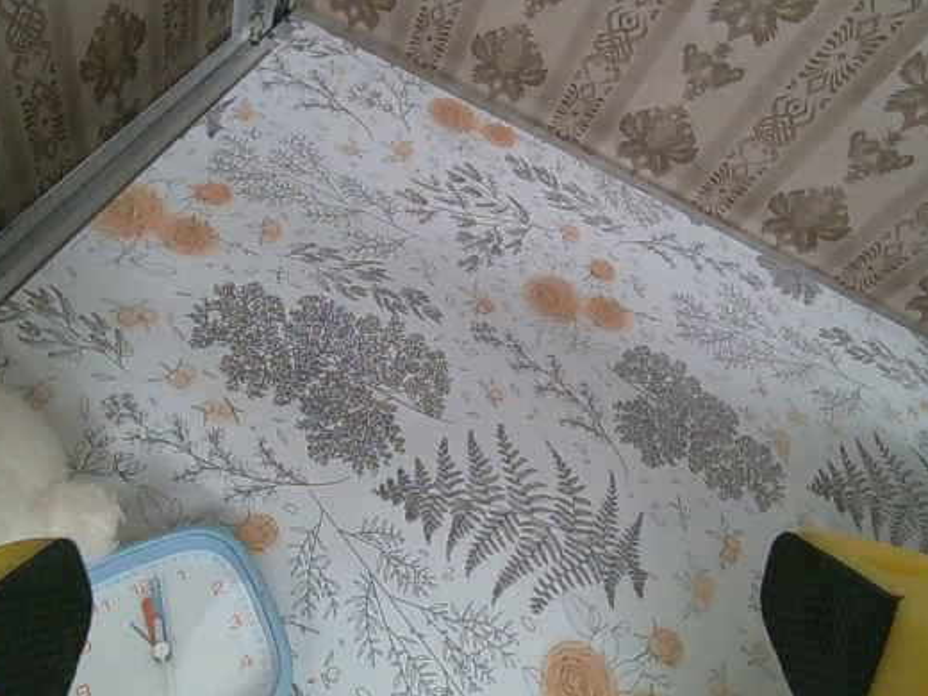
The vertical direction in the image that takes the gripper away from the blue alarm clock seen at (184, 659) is up.
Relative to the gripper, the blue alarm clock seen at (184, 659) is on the left.
